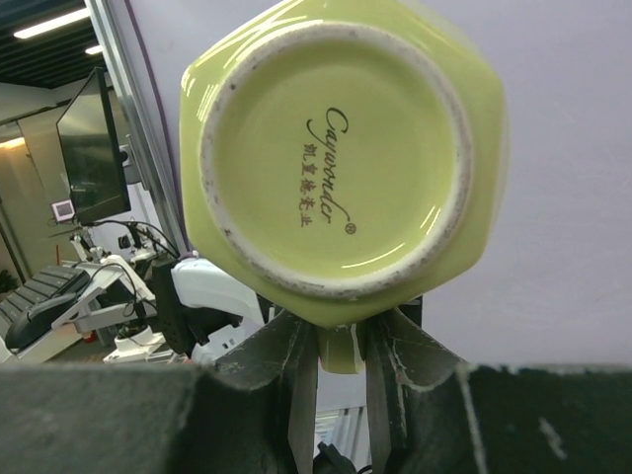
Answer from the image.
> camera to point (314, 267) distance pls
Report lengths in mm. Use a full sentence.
Along the camera's viewing axis, point (314, 267) is 81 millimetres out.
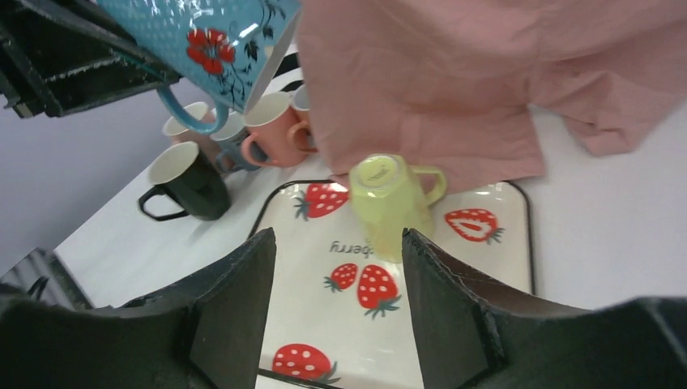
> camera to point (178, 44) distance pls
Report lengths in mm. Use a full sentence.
Along the camera's viewing axis, point (178, 44) is 200 millimetres out.
